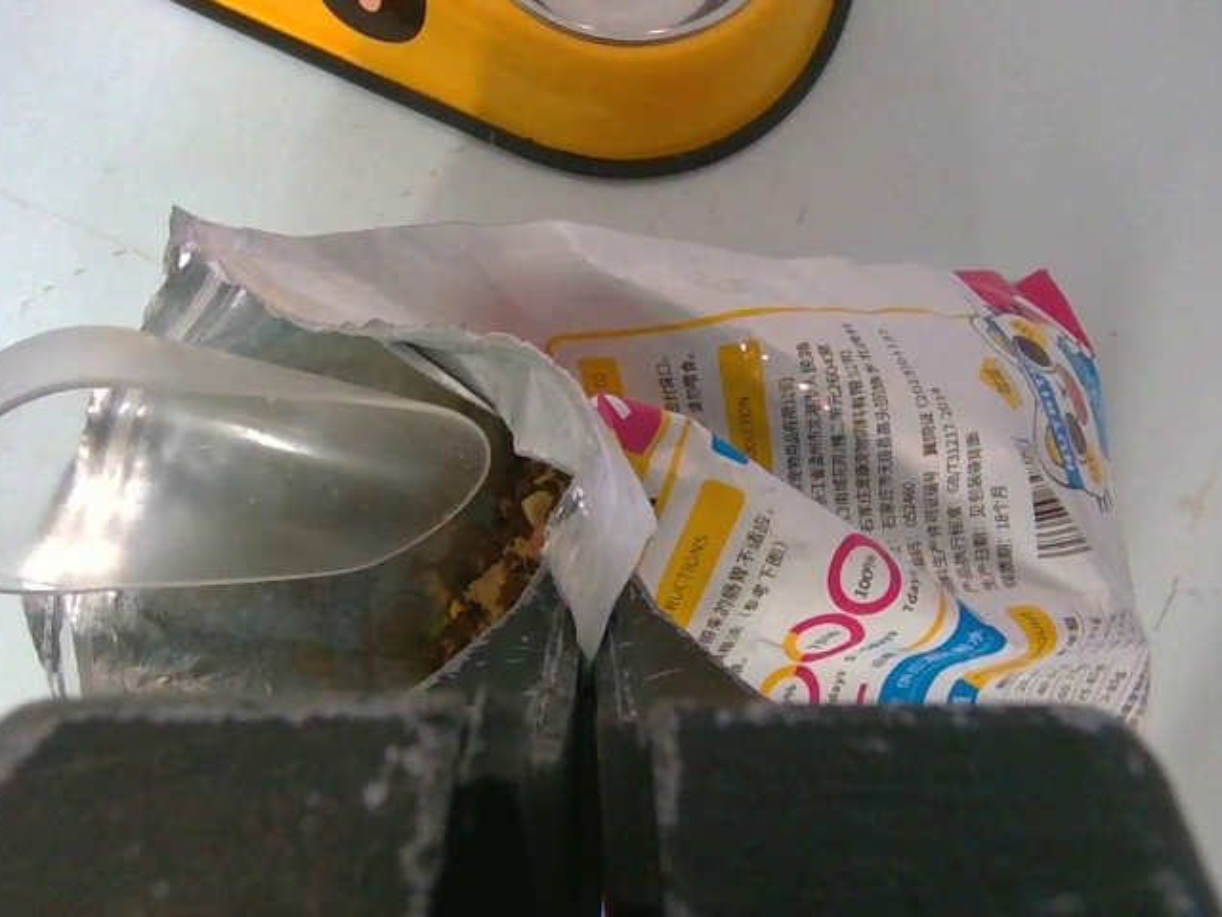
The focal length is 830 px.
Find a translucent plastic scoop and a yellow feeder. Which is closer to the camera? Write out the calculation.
Translucent plastic scoop: at (134, 459), depth ≈ 17.2 cm
Yellow feeder: at (613, 86), depth ≈ 33.5 cm
Depths: 17.2 < 33.5
Closer: translucent plastic scoop
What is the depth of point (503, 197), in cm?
36.7
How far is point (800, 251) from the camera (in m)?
0.370
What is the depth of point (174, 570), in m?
0.176
